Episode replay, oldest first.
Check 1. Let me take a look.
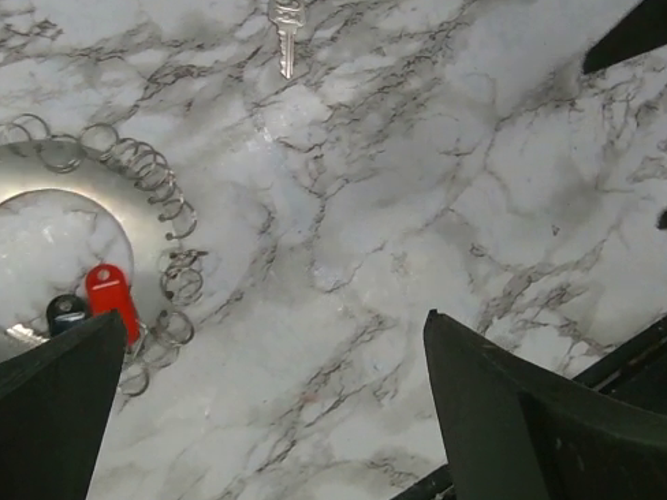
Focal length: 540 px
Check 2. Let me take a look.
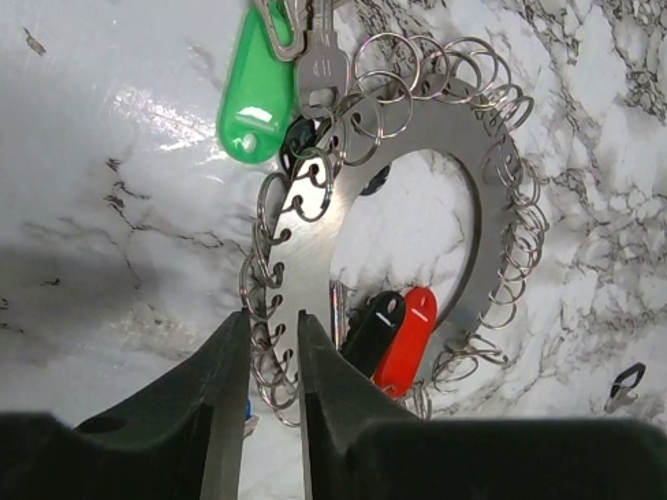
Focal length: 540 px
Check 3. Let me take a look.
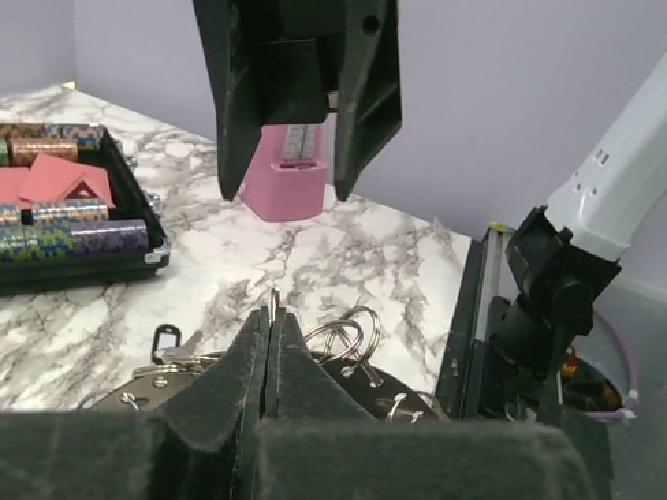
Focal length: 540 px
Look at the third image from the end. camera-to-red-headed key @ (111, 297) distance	29.1 cm.
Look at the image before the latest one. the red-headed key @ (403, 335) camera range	22.5 cm.
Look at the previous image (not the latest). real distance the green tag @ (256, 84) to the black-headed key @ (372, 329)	10.3 cm.
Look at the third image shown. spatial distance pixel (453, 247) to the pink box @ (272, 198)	25.4 cm.
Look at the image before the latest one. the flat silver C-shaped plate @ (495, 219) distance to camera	24.9 cm.
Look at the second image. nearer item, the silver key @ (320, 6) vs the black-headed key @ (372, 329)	The silver key.
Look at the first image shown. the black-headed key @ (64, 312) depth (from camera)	28.1 cm.
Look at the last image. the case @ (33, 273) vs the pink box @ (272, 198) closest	The case.
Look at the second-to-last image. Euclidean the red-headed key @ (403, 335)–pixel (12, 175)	15.6 cm.
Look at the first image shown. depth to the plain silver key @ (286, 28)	33.4 cm.
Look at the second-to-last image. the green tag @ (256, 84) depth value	15.6 cm.
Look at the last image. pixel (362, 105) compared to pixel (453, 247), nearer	Pixel (362, 105).
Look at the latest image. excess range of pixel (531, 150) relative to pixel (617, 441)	26.7 cm.
